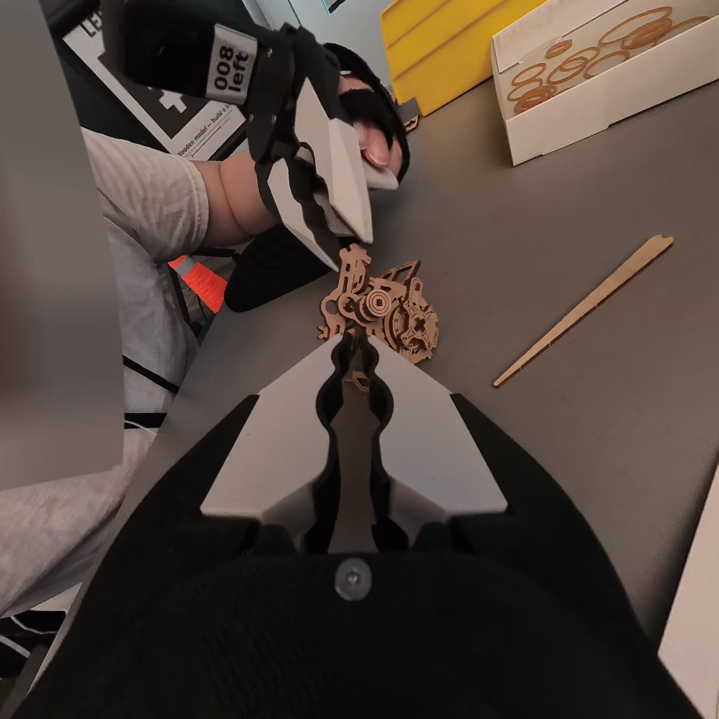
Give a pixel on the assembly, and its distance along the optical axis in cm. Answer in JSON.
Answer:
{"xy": [381, 308], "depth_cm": 15.6}

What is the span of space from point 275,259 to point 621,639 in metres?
0.35

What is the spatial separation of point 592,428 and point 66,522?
0.35 metres

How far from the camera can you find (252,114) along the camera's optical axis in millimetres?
224

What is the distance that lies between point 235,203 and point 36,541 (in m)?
0.39

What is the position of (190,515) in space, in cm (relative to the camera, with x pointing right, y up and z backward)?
(-3.4, -3.1, -6.3)

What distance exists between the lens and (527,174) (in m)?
0.23

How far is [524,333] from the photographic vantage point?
0.16 metres

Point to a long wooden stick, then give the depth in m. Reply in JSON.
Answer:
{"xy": [586, 308], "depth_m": 0.150}

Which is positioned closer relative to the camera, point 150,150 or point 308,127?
point 308,127

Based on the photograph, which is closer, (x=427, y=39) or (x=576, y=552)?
(x=576, y=552)

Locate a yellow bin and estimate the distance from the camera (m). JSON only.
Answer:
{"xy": [438, 43], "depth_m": 0.316}

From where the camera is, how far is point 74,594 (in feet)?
1.01

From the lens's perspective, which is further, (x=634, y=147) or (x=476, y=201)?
(x=476, y=201)

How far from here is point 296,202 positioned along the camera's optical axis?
0.629 ft

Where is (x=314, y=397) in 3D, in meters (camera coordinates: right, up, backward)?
(-0.013, -0.011, -0.093)

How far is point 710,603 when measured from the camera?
0.09m

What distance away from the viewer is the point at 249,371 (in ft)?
0.92

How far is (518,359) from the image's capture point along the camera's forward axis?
0.16 metres

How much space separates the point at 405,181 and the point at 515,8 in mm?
179
